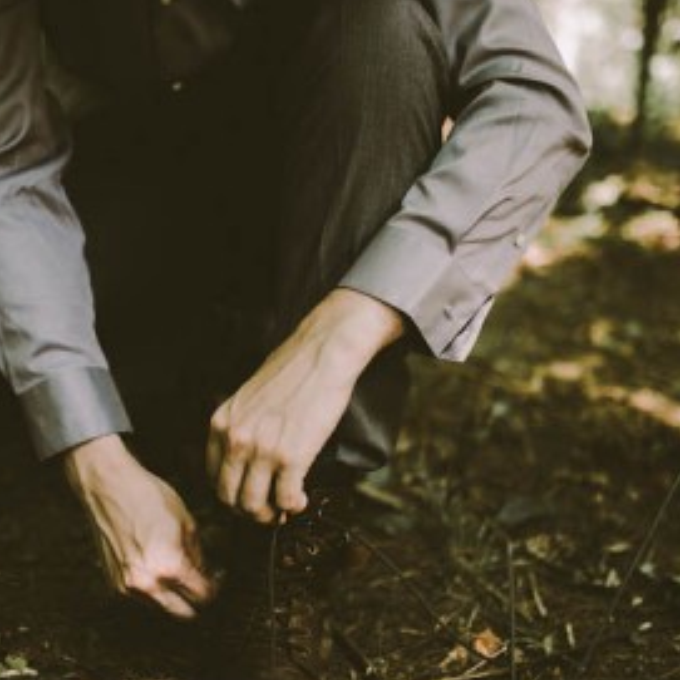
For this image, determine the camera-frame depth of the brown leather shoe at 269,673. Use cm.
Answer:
About 102.2 centimetres.
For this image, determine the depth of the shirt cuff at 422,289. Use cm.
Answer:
About 101.7 centimetres.
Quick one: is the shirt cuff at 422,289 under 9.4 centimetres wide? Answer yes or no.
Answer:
Yes.
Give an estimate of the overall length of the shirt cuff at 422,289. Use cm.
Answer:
About 11.3 centimetres.
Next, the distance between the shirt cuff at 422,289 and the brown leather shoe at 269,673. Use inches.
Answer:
About 13.0 inches.
